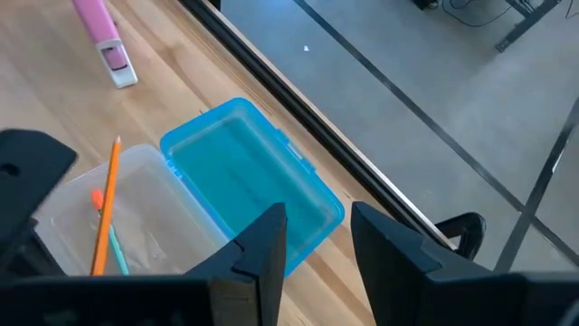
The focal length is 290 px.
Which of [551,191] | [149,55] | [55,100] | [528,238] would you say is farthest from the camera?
[551,191]

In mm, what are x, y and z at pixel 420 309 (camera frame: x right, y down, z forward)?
(26, 30, 60)

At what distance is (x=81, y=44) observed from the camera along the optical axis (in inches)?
15.72

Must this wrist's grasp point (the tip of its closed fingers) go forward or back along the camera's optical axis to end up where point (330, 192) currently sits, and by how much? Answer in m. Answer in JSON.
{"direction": "forward", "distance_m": 0.269}

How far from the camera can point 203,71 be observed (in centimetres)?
43.9

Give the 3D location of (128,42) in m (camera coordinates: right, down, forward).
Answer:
(-0.241, -0.177, 0.423)

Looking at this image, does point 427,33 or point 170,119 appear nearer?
point 170,119

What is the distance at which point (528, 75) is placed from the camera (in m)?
2.471

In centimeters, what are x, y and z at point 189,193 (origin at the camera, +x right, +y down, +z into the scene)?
(-11.6, 3.1, 32.6)

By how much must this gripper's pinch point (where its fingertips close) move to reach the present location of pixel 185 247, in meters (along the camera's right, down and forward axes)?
(-0.132, 0.073, 0.218)

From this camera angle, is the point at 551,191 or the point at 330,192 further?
the point at 551,191

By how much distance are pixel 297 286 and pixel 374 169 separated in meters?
0.204

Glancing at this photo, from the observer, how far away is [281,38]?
71.83 inches

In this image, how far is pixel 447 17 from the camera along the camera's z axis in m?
2.502

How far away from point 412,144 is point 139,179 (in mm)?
1692

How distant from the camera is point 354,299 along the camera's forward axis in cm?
36.0

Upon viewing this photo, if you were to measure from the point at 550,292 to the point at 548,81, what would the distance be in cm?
336.3

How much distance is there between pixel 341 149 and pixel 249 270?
38.3cm

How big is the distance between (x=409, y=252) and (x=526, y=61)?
334.0 centimetres

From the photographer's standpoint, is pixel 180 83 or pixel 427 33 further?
pixel 427 33

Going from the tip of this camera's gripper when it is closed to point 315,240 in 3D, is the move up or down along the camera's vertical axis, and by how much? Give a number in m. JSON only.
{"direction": "down", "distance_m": 0.077}

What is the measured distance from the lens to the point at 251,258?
6.5 cm

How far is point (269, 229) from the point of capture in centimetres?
8.2

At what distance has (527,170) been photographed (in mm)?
1975

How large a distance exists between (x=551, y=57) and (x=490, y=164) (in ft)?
5.553

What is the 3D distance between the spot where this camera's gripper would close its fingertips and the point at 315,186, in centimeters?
28.0

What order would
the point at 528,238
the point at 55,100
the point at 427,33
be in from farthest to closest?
1. the point at 427,33
2. the point at 528,238
3. the point at 55,100
